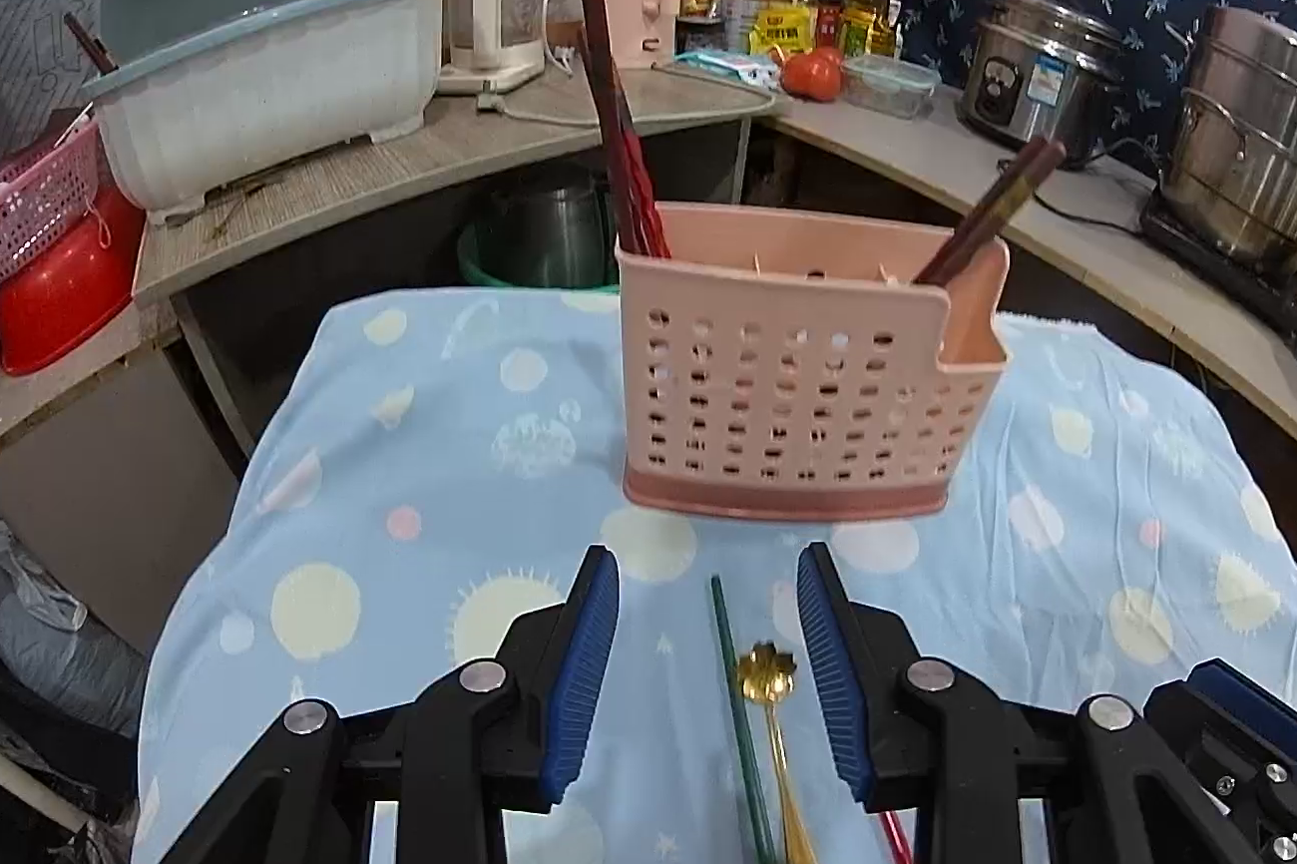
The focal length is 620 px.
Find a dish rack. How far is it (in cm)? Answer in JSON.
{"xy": [795, 379], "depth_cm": 26.6}
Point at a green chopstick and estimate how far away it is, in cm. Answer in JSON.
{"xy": [756, 816], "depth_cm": 20.9}
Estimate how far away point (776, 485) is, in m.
0.312
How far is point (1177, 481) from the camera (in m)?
0.336
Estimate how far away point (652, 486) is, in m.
0.322
